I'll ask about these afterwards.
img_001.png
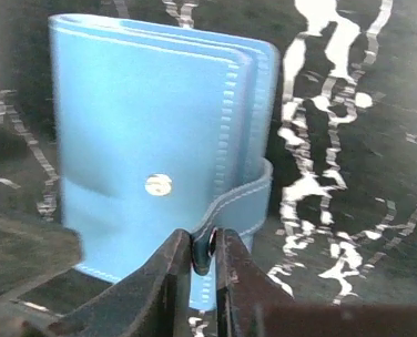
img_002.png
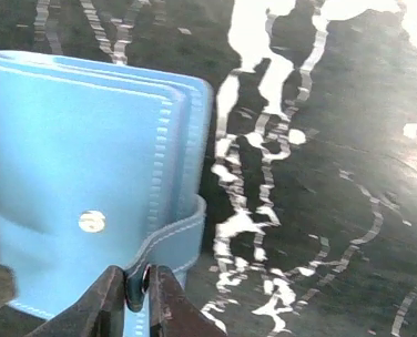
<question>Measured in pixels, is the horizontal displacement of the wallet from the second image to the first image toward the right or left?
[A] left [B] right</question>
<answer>[B]</answer>
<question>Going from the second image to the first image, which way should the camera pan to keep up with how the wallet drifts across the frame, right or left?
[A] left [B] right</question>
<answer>[B]</answer>
